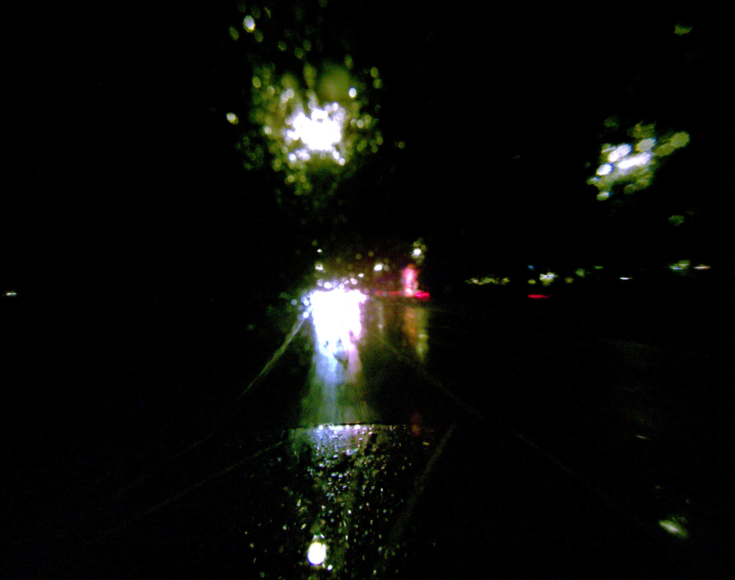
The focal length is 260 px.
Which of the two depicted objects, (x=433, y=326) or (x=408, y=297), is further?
(x=408, y=297)

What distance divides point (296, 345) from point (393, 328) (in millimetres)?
4378

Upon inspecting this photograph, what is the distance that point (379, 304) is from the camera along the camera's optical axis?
2942 centimetres

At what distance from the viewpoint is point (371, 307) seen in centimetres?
2551

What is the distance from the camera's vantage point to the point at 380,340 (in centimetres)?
876

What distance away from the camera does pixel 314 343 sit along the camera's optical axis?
880cm

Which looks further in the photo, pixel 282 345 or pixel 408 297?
pixel 408 297

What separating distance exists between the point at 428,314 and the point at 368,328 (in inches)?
251

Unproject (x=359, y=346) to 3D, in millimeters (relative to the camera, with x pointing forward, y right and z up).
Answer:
(7899, -301, -1634)

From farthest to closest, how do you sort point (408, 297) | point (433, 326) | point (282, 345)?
point (408, 297)
point (433, 326)
point (282, 345)

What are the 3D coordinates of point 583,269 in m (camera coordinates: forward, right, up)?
(23.33, 19.40, 2.10)

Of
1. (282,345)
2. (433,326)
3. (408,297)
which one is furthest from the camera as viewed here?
(408,297)

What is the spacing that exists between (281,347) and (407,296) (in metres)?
23.8

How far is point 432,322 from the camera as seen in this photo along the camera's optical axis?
12669mm

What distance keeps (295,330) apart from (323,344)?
9.81 feet

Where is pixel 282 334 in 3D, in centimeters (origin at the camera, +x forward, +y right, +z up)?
(967, -322, -157)

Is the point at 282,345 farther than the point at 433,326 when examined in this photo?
No

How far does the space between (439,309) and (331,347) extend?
1228cm

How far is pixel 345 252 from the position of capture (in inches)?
1457

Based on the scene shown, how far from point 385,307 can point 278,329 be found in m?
13.9

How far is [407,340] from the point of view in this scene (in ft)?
28.4

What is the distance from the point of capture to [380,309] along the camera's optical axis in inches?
849

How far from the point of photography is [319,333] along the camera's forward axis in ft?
35.4
